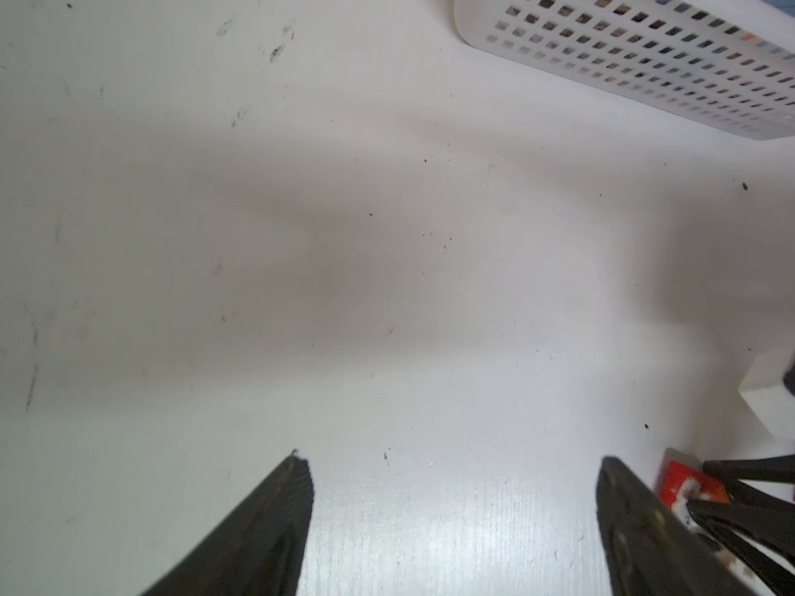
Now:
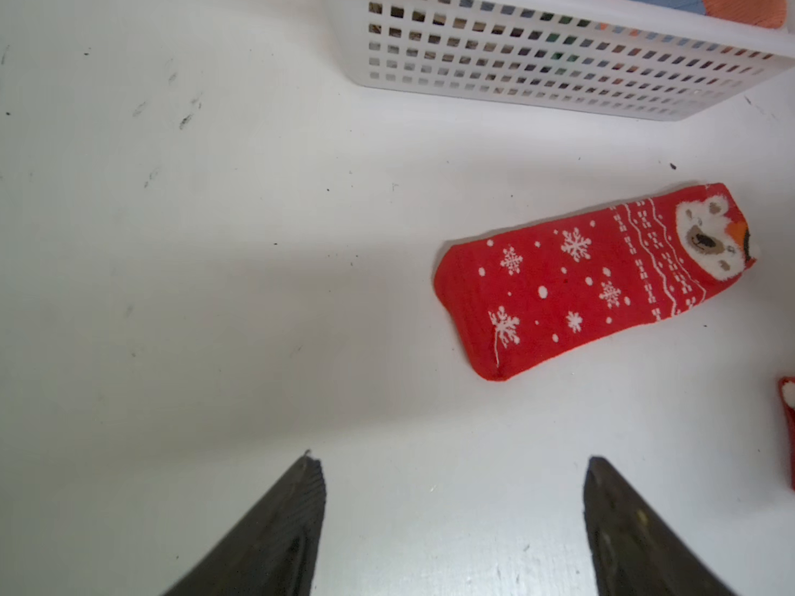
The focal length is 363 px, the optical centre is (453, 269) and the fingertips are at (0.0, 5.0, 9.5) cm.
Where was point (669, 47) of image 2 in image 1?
out of view
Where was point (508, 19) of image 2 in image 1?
[658, 8]
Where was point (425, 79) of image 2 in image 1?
[543, 53]
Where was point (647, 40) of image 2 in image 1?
[781, 59]
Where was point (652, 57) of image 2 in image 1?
[774, 77]
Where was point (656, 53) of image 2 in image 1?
[780, 73]
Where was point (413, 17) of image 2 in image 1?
out of view
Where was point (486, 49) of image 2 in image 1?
[619, 36]
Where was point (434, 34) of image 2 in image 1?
[581, 11]
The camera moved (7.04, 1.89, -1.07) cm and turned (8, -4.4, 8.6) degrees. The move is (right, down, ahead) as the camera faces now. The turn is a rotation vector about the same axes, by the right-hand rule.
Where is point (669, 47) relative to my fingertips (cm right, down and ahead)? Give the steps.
Match in image 1: out of view, so can't triangulate
Depth ~ 20.7 cm
Right of the camera ~ 12.4 cm
Down from the camera ~ -11.9 cm
From the fingertips = (right, down, depth) - fingertips = (12.4, -11.9, 20.7) - (0.0, 5.0, 9.5) = (12.4, -16.9, 11.2) cm
If I closed now, would that point be between the fingertips? no
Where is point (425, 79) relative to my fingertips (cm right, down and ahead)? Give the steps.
Match in image 1: (543, 53)
Lens distortion: small
Without the rotation = (543, 53) rotated by (-8, 4.4, -8.6) degrees = (537, 101)
Shift in x = 537 - 425 = 112 px
Pixels from centre = 537 - 453 = 84 px
Depth = (focal length * move right - pixels from centre * move ahead) / shift = (363 * 7.04 - 84 * (-1.07)) / 112 = (2555.52 - (-89.88)) / 112 = 2645.4 / 112 = 23.6 cm
Right of the camera ~ -1.8 cm
Down from the camera ~ -11.6 cm
From the fingertips = (right, down, depth) - fingertips = (-1.8, -11.6, 23.6) - (0.0, 5.0, 9.5) = (-1.8, -16.6, 14.1) cm
If I closed now, would that point be between the fingertips? no
